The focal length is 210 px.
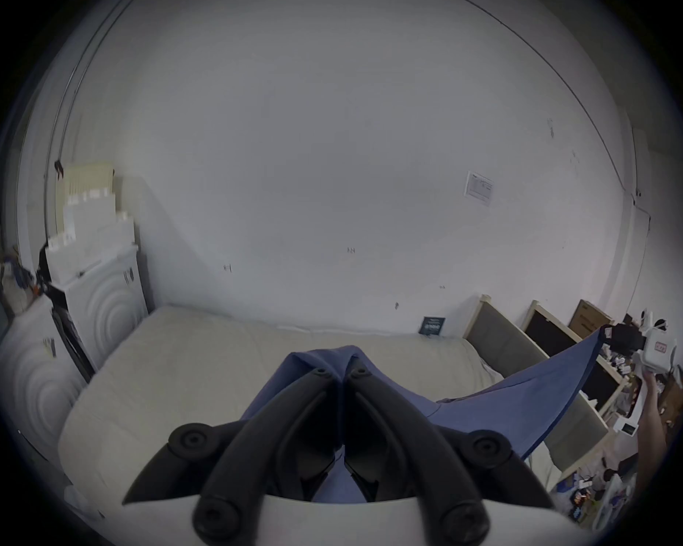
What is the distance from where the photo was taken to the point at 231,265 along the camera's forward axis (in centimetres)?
100.7

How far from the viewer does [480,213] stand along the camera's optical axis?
1.022m

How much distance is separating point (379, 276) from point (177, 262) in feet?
3.842

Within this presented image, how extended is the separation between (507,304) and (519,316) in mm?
313

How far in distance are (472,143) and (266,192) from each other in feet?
3.717

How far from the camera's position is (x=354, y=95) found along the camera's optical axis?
748mm

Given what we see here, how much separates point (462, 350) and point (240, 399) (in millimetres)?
1227

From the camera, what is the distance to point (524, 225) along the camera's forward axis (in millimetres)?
1077

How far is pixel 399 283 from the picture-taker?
113.6cm

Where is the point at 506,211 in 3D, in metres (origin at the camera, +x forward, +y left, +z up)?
(1.028, -1.062, 0.399)

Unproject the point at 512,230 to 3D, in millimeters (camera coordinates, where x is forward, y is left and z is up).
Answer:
(1082, -1167, 291)

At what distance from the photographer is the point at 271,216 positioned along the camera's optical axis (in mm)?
941

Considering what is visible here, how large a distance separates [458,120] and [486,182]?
393 mm

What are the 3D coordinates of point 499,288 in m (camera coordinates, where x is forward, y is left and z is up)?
(1.246, -1.163, -0.120)

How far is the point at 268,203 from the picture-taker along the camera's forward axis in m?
0.917

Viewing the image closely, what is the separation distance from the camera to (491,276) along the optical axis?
1195 millimetres

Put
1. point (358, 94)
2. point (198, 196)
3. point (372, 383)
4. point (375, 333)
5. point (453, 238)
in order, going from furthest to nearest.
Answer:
point (375, 333), point (453, 238), point (198, 196), point (358, 94), point (372, 383)

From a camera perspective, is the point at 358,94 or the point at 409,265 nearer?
the point at 358,94

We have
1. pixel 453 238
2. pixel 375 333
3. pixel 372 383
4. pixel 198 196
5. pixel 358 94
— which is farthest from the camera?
pixel 375 333

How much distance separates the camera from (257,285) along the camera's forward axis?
105.8cm

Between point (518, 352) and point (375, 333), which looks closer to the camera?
point (518, 352)

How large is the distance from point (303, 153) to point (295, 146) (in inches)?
2.15

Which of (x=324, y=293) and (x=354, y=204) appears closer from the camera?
(x=354, y=204)
